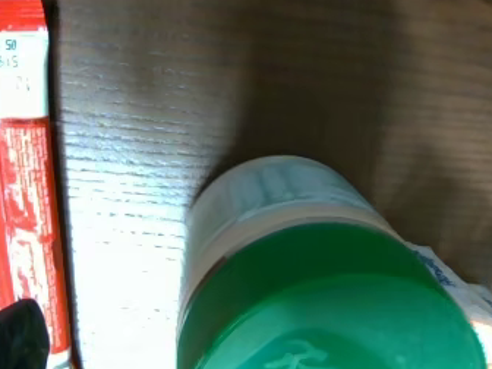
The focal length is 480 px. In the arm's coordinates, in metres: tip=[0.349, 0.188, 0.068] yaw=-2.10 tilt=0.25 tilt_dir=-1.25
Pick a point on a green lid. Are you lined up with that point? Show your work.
Green lid: at (330, 341)
Where the gripper would land: (277, 337)
Gap right in the image: about 0.009 m
Gap up in the image: about 0.004 m
Image right, in the arm's axes = (cos(yaw), sin(yaw)) = (cos(-2.10), sin(-2.10)) = (-0.505, -0.863)
Image up, in the arm's axes = (-sin(yaw), cos(yaw)) = (0.863, -0.505)
Move = gap right * image right + gap up * image up = 0.009 * (-0.505, -0.863) + 0.004 * (0.863, -0.505) = (-0.001, -0.010) m
Goal = tip + move = (0.349, 0.188) + (-0.001, -0.010) = (0.348, 0.178) m
Distance to move = sqrt((-0.001)^2 + (-0.010)^2) = 0.010 m
Lined up (within 0.02 m)? 0.010 < 0.02, so yes
